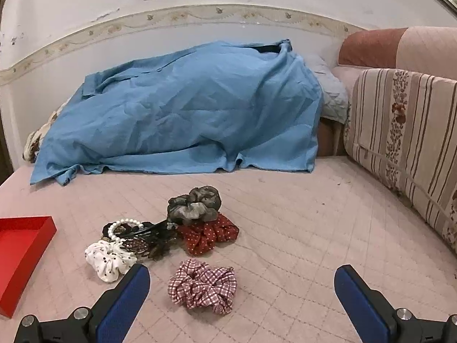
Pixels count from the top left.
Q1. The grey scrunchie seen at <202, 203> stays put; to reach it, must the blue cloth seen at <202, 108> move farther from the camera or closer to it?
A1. closer

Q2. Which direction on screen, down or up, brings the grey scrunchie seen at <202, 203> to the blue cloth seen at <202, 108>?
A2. up

